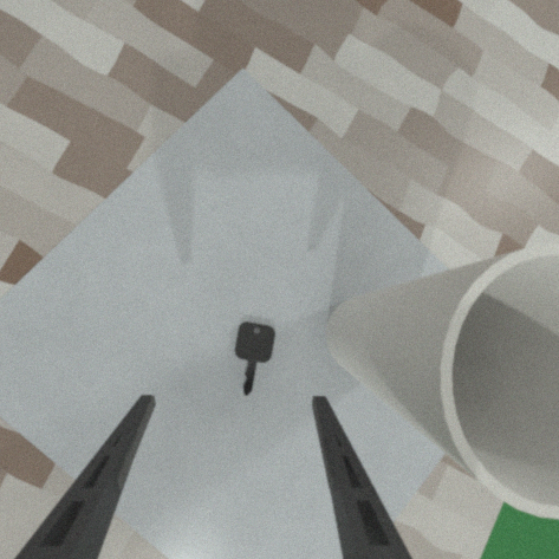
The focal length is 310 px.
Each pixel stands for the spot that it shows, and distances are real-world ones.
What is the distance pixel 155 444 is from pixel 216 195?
0.146 meters

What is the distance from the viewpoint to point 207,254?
17.7cm

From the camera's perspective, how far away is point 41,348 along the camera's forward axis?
0.515 ft

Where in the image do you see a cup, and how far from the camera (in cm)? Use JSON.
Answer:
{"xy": [495, 369], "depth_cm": 12.9}

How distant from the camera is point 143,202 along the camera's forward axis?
0.173 metres

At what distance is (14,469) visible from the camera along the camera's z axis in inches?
5.94

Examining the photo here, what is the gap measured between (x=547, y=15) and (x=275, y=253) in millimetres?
262

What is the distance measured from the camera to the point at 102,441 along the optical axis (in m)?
0.159

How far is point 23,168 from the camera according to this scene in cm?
16.4

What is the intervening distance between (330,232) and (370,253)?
29 mm

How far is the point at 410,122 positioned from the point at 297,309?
0.144m

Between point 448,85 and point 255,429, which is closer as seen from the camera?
point 255,429

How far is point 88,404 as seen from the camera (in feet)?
0.521

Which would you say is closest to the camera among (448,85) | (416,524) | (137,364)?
(137,364)

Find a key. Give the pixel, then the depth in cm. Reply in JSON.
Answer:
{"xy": [253, 349], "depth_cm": 17.4}

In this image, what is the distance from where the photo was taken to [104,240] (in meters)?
0.167

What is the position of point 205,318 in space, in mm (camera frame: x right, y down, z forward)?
(-43, 22, 174)

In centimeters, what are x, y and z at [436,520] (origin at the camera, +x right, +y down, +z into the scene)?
(9.7, 14.9, 19.0)

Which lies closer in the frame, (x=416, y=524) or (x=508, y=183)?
(x=416, y=524)
